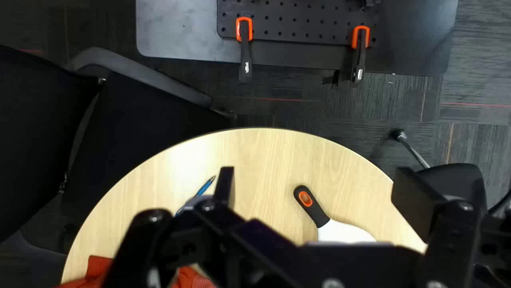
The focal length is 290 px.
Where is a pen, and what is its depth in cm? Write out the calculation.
Position in the image: (206, 185)
Endpoints: (197, 196), (214, 175)
Apparent span = √((214 - 197)² + (196 - 175)²) = 27 px
Physical span ≈ 6.1 cm
Distance = focal length · physical span / apparent span = 290 · 6.1 / 27 = 65.5 cm
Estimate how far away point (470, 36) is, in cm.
145.9
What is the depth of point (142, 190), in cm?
63.3
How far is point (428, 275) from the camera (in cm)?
7.2
